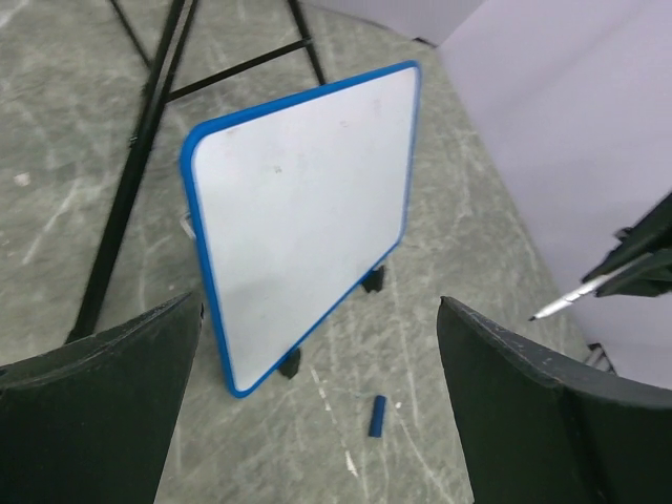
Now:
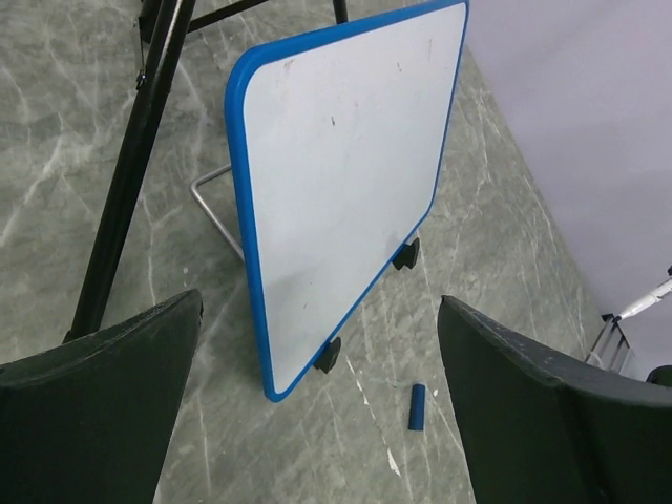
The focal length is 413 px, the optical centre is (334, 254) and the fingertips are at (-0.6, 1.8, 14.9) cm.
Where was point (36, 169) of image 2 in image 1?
[56, 205]
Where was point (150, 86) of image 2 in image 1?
[139, 145]
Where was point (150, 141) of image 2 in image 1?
[138, 186]
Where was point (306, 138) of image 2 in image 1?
[252, 183]
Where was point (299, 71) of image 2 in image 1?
[242, 136]
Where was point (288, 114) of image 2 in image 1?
[234, 167]
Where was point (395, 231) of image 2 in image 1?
[362, 258]
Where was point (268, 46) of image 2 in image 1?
[214, 120]
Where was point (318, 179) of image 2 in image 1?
[267, 214]
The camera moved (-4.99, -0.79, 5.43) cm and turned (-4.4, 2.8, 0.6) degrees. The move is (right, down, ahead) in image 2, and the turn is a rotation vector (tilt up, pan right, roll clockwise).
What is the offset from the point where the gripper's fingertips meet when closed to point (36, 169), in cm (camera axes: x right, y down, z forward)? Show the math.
Same point in image 1: (56, 205)
Lens distortion: small
With the camera's turn undone = (56, 205) rotated by (4.4, -2.8, -0.6) degrees = (21, 173)
Parallax in x = 21 - 36 = -15 px
Pixels from centre = 21 - 334 = -313 px
Depth = (focal length * move right - pixels from centre * move ahead) / parallax = (413 * (-4.99) - (-313) * 5.43) / (-15) = (-2060.87 - (-1699.59)) / (-15) = -361.28 / (-15) = 24.1 cm
Right of the camera ≈ -17.7 cm
Down from the camera ≈ -5.0 cm
Offset = (right, down, depth) - fingertips = (-17.7, -5.0, 24.1) - (-0.6, 1.8, 14.9) = (-17.1, -6.8, 9.2) cm
Would the fingertips close on that exact spot? no
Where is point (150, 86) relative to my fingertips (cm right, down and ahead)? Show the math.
Same point in image 1: (139, 145)
Lens distortion: small
With the camera's turn undone = (139, 145) rotated by (4.4, -2.8, -0.6) degrees = (107, 109)
Parallax in x = 107 - 150 = -43 px
Pixels from centre = 107 - 334 = -227 px
Depth = (focal length * move right - pixels from centre * move ahead) / parallax = (413 * (-4.99) - (-227) * 5.43) / (-43) = (-2060.87 - (-1232.61)) / (-43) = -828.26 / (-43) = 19.3 cm
Right of the camera ≈ -8.7 cm
Down from the camera ≈ -8.0 cm
Offset = (right, down, depth) - fingertips = (-8.7, -8.0, 19.3) - (-0.6, 1.8, 14.9) = (-8.1, -9.8, 4.4) cm
Would the fingertips close on that exact spot? no
